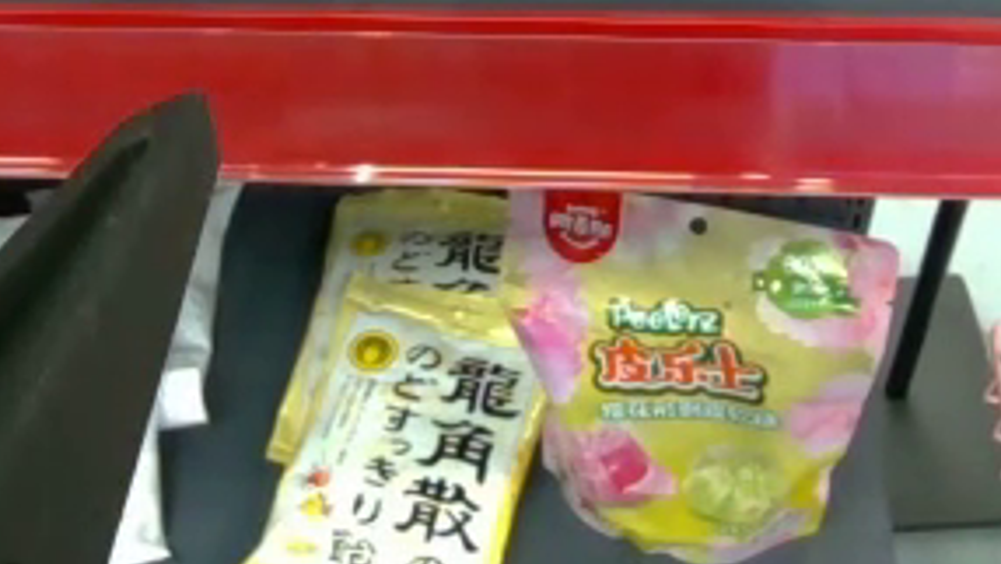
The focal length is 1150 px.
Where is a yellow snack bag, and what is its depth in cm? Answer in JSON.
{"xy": [407, 471], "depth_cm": 62.6}
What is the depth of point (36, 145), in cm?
27.0
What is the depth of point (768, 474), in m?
0.57
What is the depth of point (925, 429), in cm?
116.2
